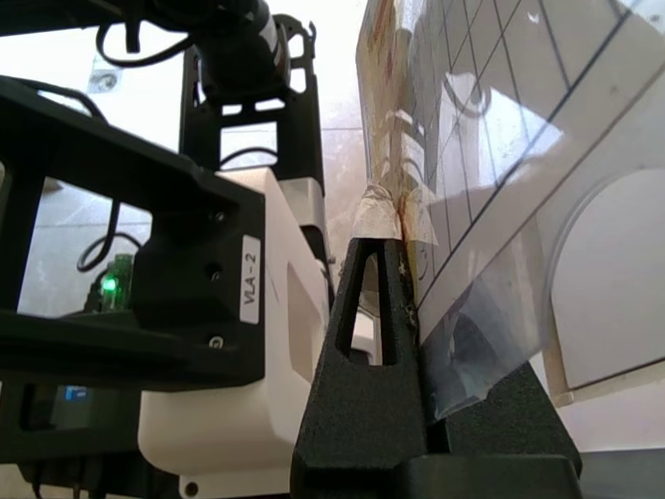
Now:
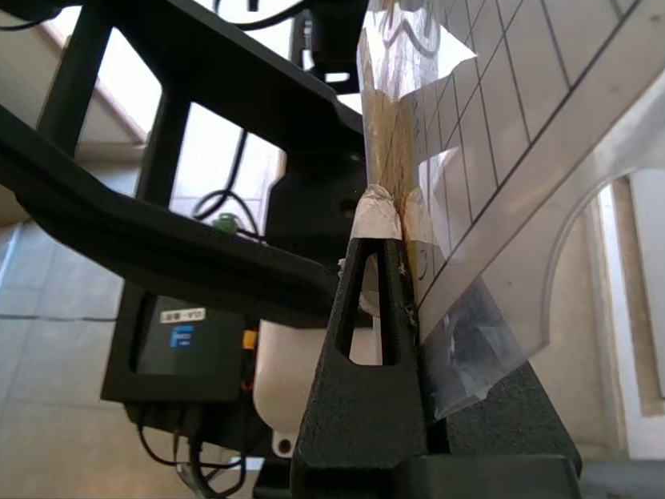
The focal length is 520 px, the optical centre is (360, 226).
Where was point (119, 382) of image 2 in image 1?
[10, 443]
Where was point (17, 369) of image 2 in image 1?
out of view
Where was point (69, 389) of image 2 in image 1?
out of view
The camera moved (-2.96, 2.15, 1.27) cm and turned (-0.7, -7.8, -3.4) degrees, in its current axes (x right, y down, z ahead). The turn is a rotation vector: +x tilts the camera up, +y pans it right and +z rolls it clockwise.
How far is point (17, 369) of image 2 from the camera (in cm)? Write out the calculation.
Match in image 1: out of view, so can't triangulate
Depth ~ 135.3 cm
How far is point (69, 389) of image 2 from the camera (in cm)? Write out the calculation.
Match in image 1: out of view, so can't triangulate
Depth ~ 129.8 cm
